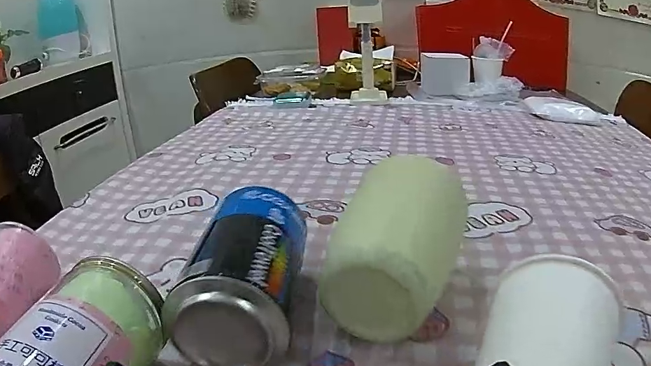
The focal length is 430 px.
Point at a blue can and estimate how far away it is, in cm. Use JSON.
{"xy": [227, 308], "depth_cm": 19.1}
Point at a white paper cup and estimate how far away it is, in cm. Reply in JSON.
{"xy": [554, 308], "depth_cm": 15.2}
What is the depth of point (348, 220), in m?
0.236
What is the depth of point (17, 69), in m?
1.097
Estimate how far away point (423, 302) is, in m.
0.205
